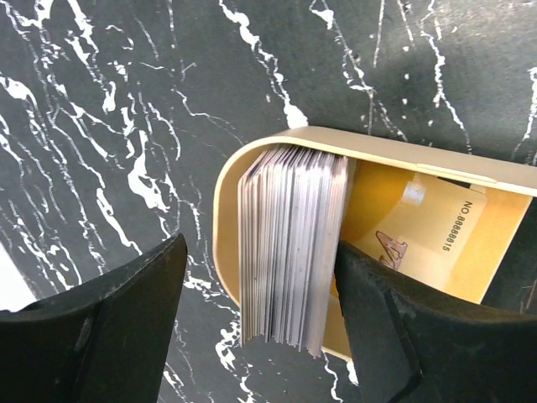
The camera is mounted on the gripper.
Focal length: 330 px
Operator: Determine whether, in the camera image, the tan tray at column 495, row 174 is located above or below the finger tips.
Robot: In the camera image, the tan tray at column 495, row 174 is above the finger tips.
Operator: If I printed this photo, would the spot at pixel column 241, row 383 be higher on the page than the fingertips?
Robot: No.
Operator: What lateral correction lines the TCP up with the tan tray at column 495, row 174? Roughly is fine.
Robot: The lateral shift required before the jaws line up with the tan tray at column 495, row 174 is 8 cm right.
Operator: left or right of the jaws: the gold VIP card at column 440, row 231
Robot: With the gripper as reference, the gold VIP card at column 440, row 231 sits to the right.
